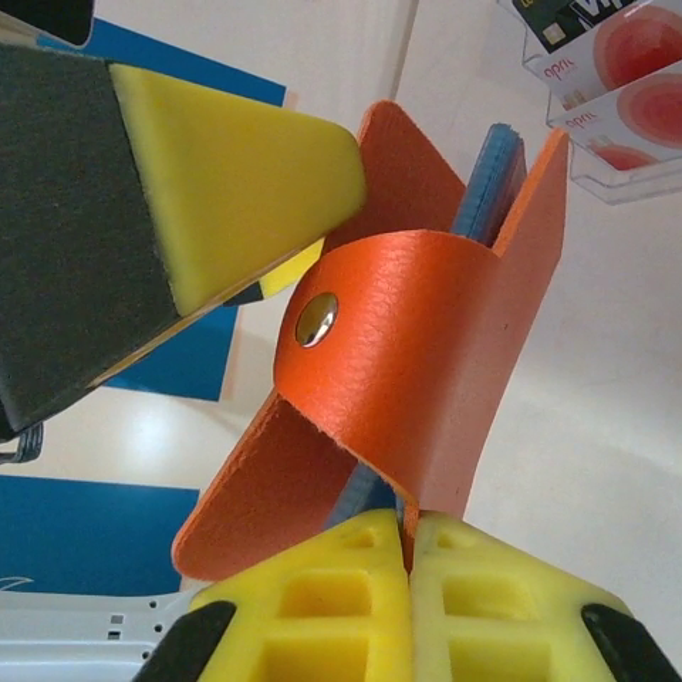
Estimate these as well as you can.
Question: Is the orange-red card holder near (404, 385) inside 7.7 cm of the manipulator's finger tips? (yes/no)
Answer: Yes.

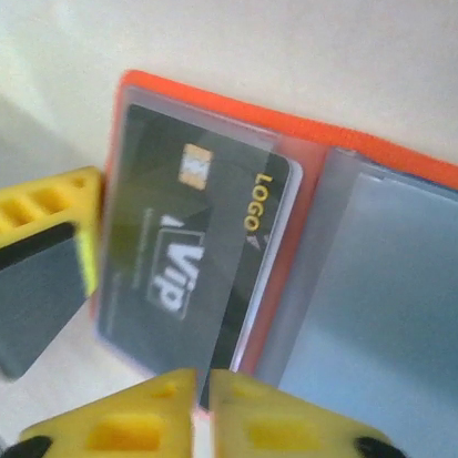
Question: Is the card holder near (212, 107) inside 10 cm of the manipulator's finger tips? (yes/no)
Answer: Yes.

